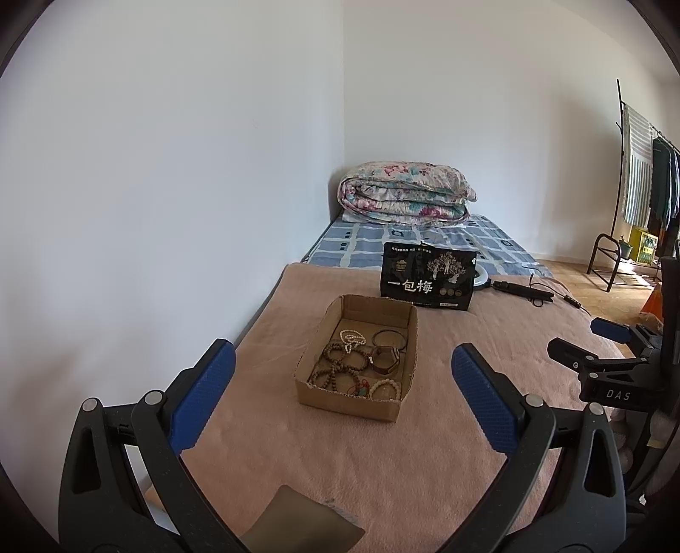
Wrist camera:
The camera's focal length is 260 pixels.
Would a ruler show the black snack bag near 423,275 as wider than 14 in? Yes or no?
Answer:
no
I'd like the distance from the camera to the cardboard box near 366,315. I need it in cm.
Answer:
~56.2 cm
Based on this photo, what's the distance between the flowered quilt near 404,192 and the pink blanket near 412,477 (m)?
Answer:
~1.238 m
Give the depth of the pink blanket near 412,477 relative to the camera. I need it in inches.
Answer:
~10.0 in
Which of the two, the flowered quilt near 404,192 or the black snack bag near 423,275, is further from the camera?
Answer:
the flowered quilt
